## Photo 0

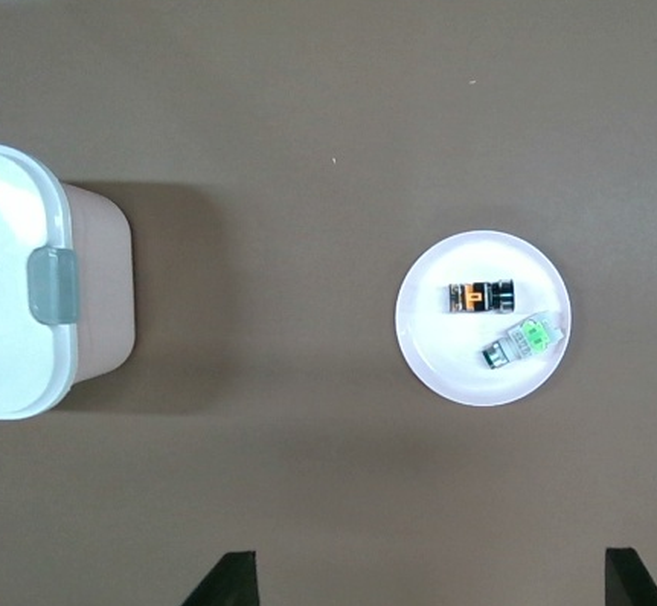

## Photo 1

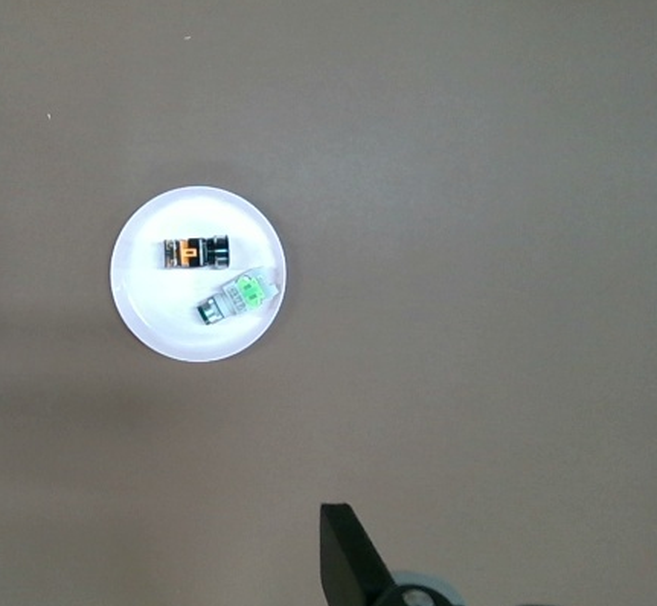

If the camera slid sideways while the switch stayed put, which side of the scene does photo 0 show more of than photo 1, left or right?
left
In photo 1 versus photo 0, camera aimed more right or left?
right
